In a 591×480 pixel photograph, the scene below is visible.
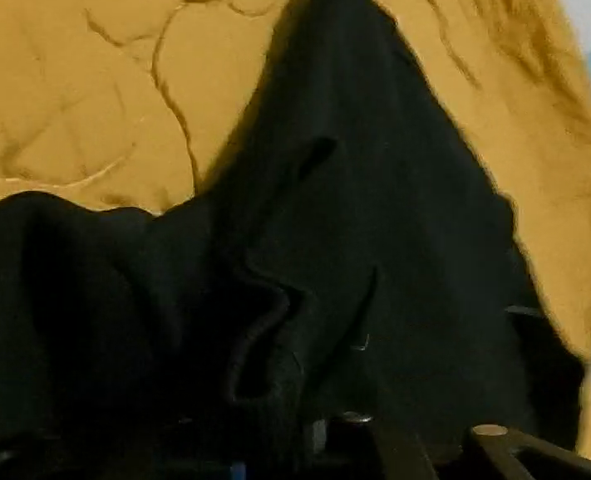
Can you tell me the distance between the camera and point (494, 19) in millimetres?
1284

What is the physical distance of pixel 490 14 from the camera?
1.27m

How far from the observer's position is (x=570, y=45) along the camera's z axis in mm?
1389

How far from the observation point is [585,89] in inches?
57.41

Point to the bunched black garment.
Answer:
(342, 188)

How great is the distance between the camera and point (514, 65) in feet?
4.38
